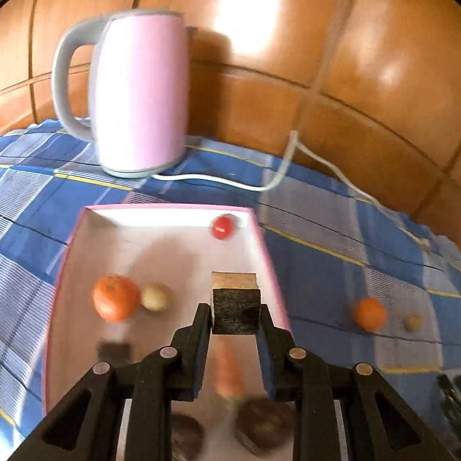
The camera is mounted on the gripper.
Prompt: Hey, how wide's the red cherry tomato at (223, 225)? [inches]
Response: ~1in

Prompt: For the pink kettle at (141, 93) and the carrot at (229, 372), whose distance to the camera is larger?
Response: the pink kettle

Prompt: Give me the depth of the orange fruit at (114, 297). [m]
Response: ~0.15m

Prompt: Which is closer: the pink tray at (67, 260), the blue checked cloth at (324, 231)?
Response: the pink tray

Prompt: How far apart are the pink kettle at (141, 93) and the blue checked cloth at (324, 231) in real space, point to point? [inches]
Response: ~12in

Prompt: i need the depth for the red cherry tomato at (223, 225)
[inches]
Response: ~9in

